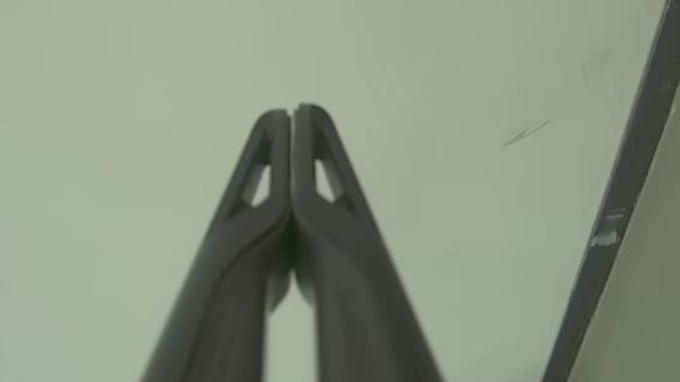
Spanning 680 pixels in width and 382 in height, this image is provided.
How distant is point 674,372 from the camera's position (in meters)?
0.84

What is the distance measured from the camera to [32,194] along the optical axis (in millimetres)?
593

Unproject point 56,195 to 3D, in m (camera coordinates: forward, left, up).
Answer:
(0.599, 0.284, -0.006)

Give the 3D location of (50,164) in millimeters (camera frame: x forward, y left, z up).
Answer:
(573, 280, 24)

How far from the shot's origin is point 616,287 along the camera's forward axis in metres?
0.92

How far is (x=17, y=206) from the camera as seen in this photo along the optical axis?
0.59 metres

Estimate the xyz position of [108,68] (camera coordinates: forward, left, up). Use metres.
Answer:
(0.533, 0.209, 0.110)

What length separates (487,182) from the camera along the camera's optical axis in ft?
2.41

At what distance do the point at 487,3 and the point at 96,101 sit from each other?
393 mm

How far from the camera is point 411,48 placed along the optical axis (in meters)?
0.63

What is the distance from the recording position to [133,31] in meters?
0.52

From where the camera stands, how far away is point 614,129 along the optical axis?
2.526 ft

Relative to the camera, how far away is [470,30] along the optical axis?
2.081ft
